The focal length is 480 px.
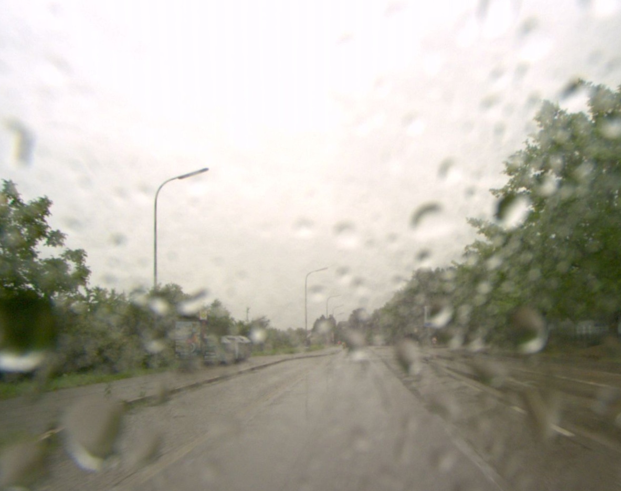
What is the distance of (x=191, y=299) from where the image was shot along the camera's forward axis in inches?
1354

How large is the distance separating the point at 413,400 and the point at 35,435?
820 centimetres

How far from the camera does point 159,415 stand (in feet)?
35.6

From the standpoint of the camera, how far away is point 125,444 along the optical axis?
7.89m

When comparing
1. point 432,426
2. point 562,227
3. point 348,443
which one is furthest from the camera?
point 562,227

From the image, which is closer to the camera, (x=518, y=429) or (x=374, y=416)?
(x=518, y=429)

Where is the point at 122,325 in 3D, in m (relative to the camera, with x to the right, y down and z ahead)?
(-9.68, 4.34, 25.90)

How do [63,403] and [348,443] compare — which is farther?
[63,403]

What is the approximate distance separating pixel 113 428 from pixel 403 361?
23133 millimetres

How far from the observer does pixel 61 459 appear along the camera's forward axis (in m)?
7.02

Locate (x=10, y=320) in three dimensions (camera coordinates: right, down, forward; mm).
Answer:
(-11447, 3080, 19740)

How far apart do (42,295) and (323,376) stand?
10799 millimetres

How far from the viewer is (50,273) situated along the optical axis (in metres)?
19.2

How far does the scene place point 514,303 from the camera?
35980 mm

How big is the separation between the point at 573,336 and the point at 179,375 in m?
44.3

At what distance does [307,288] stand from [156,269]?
3028 centimetres

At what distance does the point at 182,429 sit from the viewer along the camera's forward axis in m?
8.87

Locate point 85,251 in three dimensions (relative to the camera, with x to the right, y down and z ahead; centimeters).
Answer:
(-942, 50, 2204)

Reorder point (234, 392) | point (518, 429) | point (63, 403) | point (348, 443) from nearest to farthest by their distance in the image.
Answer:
point (348, 443)
point (518, 429)
point (63, 403)
point (234, 392)

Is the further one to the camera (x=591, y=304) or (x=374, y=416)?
(x=591, y=304)

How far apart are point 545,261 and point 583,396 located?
15078 mm

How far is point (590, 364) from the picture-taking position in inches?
837

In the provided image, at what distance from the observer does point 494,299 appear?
4192 centimetres
